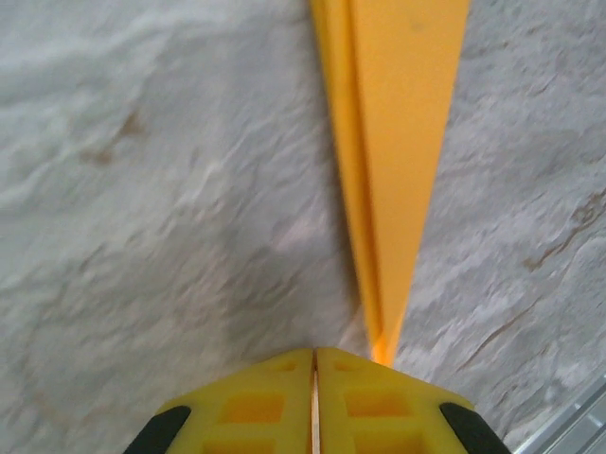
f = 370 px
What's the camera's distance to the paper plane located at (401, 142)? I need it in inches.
Around 3.2 inches
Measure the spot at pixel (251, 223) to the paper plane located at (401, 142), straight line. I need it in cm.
Around 3.8 centimeters
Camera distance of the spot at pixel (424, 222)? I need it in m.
Around 0.099 meters
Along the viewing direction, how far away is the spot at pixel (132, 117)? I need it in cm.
Around 6.4 centimeters
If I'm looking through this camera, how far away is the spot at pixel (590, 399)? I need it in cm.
Around 17.1 centimeters
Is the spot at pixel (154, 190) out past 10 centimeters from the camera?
No
